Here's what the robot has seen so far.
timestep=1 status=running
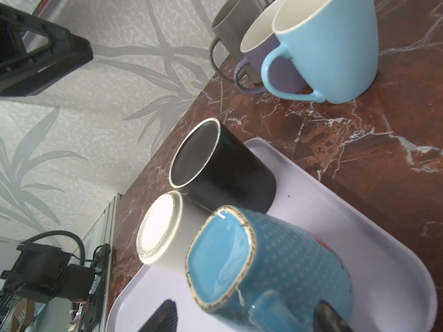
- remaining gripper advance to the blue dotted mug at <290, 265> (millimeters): 20
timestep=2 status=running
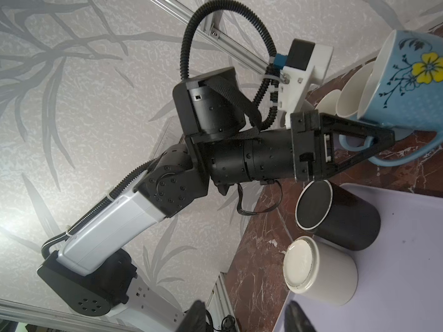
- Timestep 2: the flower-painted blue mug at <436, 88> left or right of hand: right
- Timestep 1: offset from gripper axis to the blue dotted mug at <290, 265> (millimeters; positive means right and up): (27, 4)
